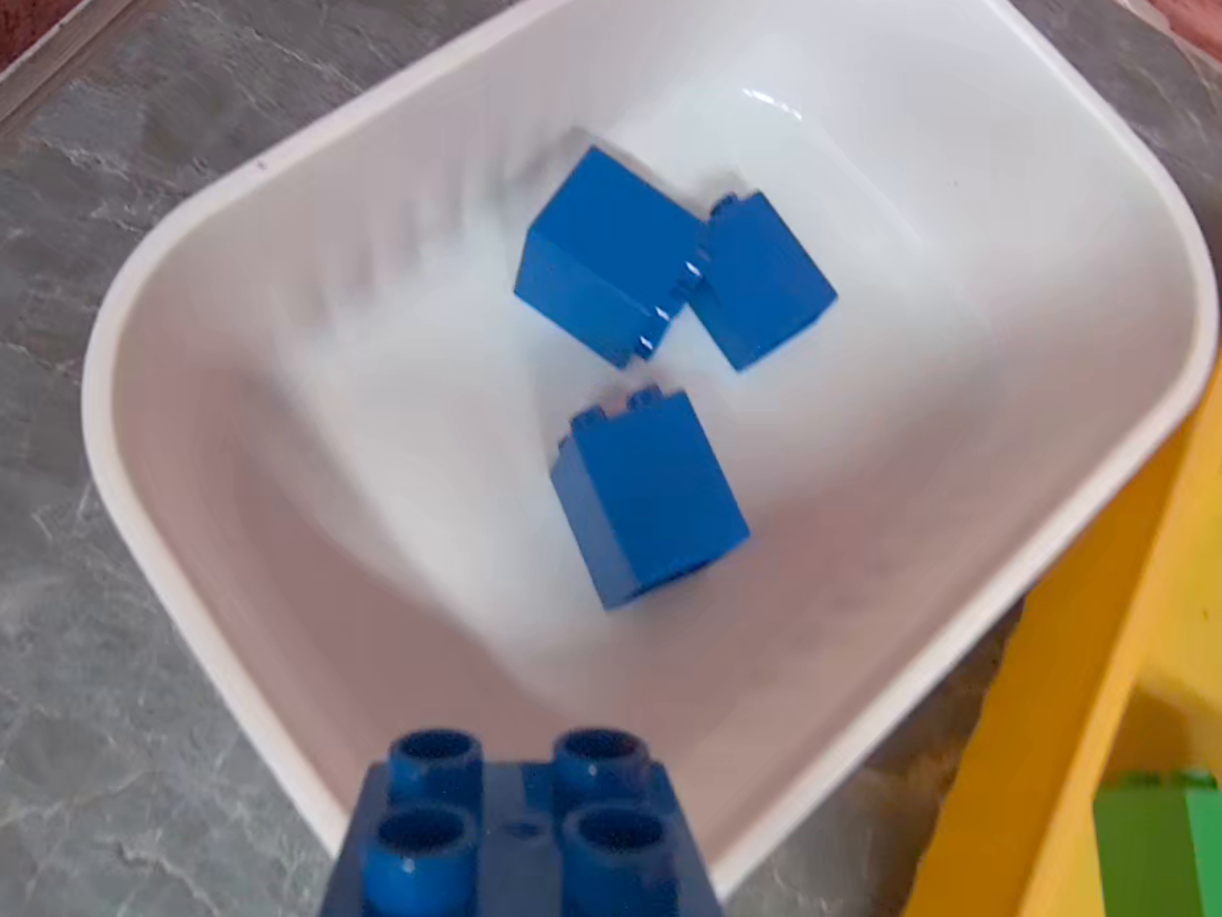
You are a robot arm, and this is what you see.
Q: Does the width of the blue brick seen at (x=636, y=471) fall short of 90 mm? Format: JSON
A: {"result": true}
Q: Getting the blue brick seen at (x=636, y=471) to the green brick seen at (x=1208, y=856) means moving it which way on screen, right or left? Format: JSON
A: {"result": "right"}
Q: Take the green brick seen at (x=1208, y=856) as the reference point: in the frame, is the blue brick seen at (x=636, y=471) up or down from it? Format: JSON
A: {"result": "up"}
